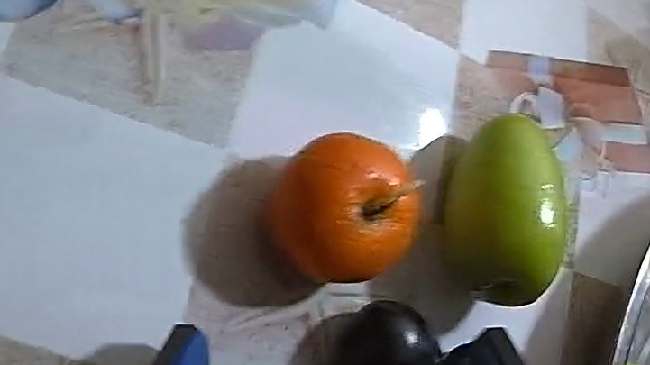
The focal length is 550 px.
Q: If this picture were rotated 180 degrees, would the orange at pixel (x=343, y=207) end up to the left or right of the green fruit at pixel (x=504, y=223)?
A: Right.
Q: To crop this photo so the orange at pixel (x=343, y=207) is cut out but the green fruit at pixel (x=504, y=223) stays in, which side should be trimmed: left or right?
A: Left.
